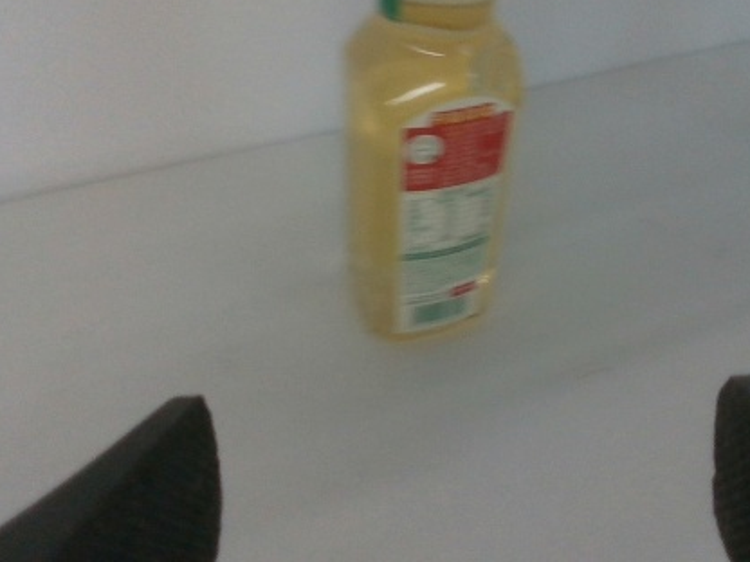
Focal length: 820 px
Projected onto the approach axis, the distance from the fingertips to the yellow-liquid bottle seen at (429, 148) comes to 19.0 centimeters.
